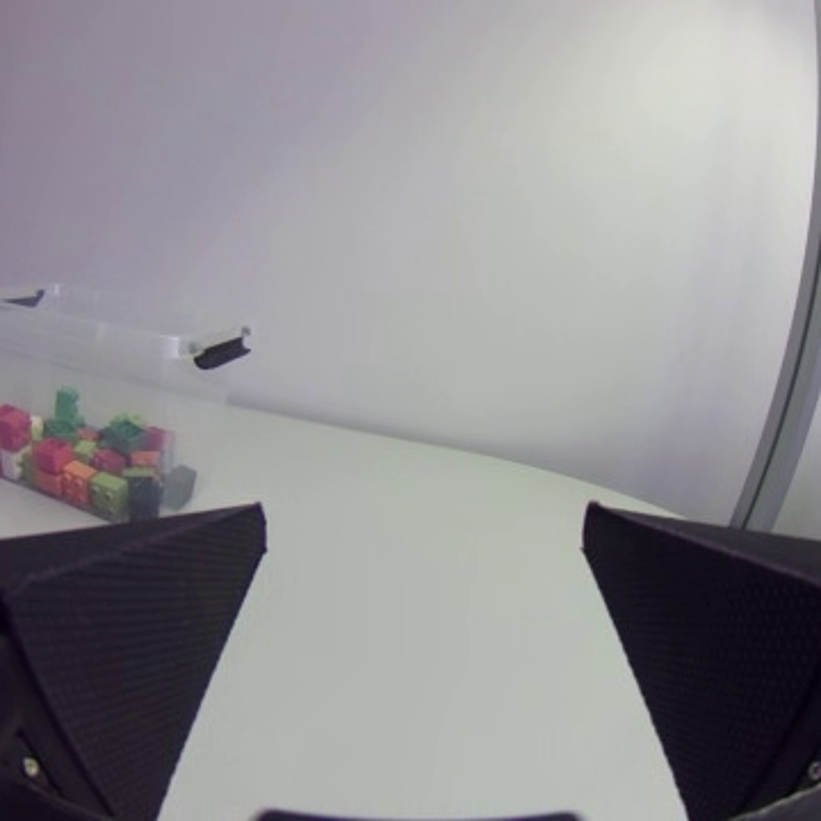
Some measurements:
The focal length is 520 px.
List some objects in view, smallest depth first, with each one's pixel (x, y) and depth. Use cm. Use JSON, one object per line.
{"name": "green cube", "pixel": [67, 400], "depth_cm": 35.3}
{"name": "green cube", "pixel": [124, 434], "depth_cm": 36.0}
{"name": "red cube", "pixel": [51, 454], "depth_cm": 37.0}
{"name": "orange cube", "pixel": [76, 480], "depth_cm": 37.5}
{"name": "green cube", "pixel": [108, 491], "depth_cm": 37.6}

